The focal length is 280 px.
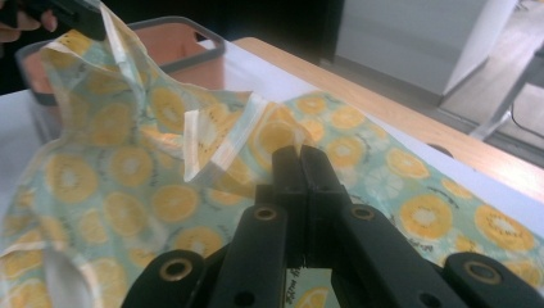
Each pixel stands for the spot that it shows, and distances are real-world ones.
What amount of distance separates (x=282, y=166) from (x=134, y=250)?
0.211m

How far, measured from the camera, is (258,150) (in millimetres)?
118

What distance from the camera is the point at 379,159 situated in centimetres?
33.6

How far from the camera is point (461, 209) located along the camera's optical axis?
281mm

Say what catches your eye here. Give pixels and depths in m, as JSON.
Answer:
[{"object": "printed cloth", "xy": [212, 146], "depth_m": 0.122}]

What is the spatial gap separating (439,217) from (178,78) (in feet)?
1.228

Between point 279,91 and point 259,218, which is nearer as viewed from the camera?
point 259,218

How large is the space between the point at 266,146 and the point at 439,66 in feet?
5.763

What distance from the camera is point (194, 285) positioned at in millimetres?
53

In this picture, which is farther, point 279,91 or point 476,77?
point 476,77

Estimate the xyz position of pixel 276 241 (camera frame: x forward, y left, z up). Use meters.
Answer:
(0.062, -0.001, -0.020)

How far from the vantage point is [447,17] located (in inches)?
55.00

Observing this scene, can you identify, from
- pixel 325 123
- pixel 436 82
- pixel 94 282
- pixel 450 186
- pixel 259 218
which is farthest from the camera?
pixel 436 82

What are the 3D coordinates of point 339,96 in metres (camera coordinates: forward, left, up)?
(0.512, -0.125, 0.104)

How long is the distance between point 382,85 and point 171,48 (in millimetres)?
1538

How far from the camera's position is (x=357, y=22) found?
171.8cm

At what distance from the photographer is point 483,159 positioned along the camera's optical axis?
396mm

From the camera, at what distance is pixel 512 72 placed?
1957mm
